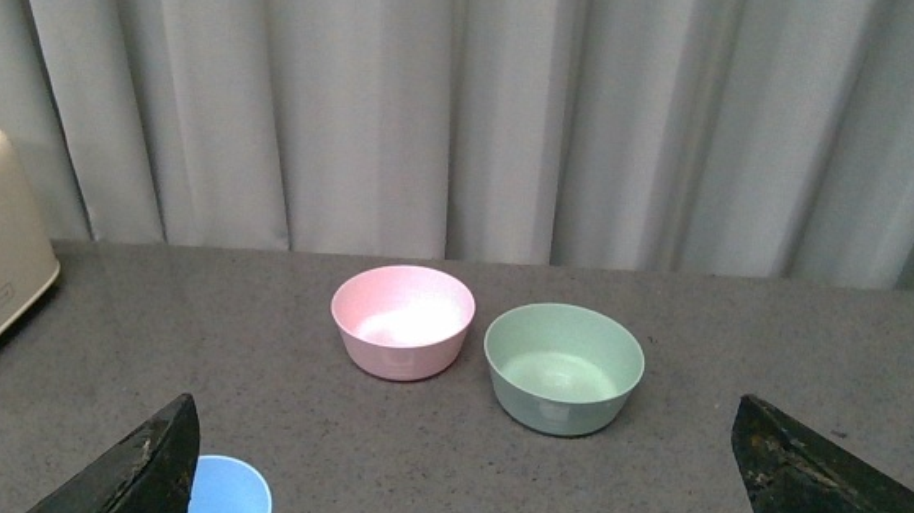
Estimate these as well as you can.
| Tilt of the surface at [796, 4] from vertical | 0 degrees |
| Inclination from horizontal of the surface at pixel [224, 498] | 85 degrees |
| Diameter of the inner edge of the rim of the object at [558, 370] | 11 cm |
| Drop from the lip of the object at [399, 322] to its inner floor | 4 cm |
